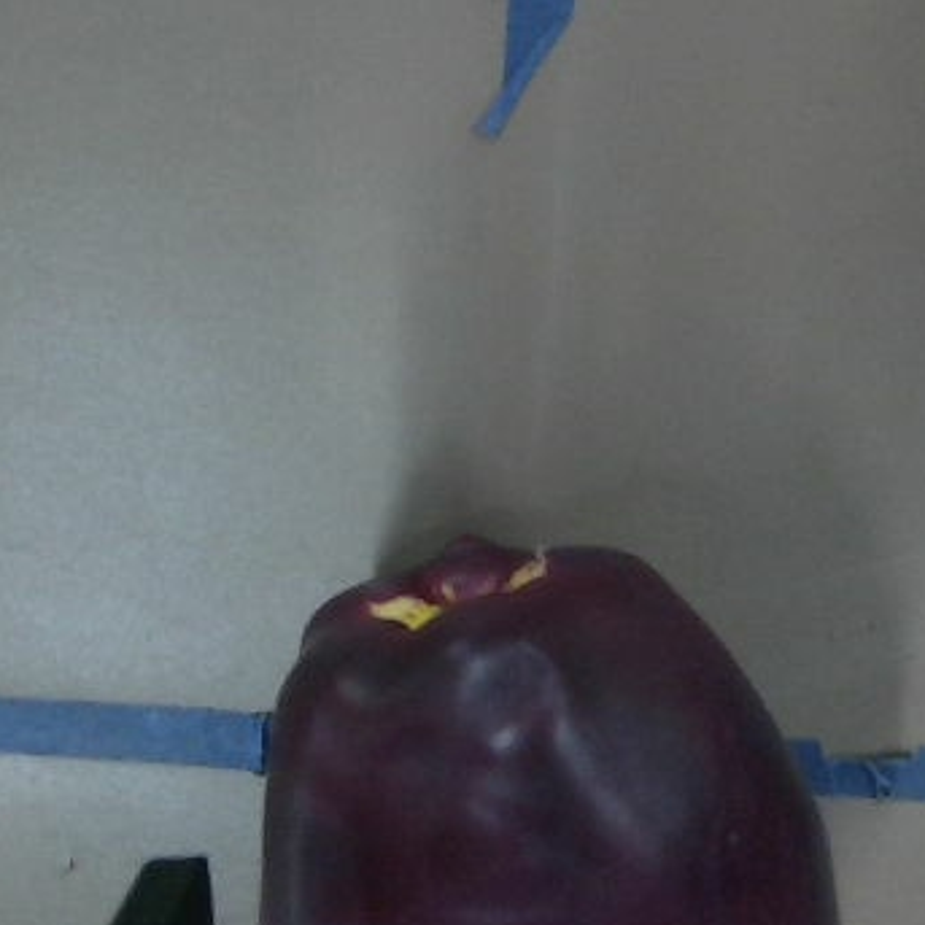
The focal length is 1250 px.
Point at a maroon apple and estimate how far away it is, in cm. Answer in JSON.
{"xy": [551, 858], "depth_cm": 14.4}
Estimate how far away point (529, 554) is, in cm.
19.0
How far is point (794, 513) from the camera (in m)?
0.20
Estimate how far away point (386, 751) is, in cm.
14.9
